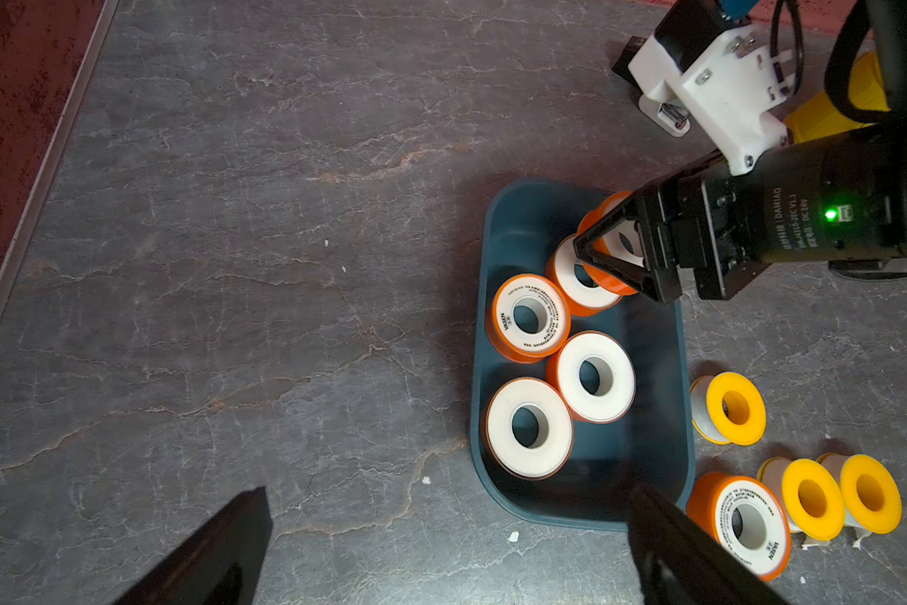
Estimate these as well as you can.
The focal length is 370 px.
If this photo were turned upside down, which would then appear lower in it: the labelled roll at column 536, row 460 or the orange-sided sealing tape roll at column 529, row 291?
The orange-sided sealing tape roll.
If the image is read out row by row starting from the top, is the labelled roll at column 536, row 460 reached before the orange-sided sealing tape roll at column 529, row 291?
No.
